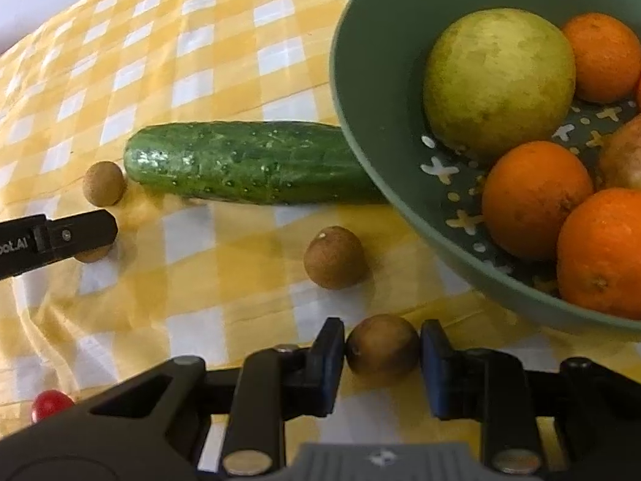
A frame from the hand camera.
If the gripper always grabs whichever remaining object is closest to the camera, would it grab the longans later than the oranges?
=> Yes
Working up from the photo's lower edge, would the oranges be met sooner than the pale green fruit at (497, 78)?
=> Yes
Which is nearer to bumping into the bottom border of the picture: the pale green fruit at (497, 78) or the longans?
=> The longans
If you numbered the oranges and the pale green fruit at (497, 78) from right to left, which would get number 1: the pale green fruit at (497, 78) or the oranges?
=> The oranges
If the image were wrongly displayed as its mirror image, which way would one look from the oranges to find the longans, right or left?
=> Right
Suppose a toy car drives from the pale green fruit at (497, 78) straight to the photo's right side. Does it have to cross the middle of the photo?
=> No
